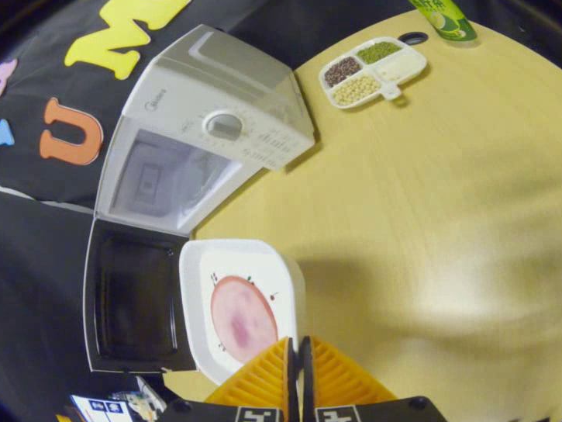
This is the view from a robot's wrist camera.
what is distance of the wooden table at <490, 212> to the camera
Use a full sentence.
From where the picture was taken, the wooden table at <490, 212> is about 156 mm away.
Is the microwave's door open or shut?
The microwave's door is open.
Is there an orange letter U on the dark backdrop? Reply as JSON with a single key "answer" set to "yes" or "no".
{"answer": "yes"}
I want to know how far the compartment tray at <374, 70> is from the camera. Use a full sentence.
The compartment tray at <374, 70> appears at a camera distance of 287 mm.
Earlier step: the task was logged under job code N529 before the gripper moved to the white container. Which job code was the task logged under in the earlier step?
Job code N529
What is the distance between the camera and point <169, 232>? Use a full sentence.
The scene depth at point <169, 232> is 543 mm.
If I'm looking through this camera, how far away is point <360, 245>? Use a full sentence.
Point <360, 245> has a depth from the camera of 247 mm.
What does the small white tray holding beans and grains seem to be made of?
White plastic
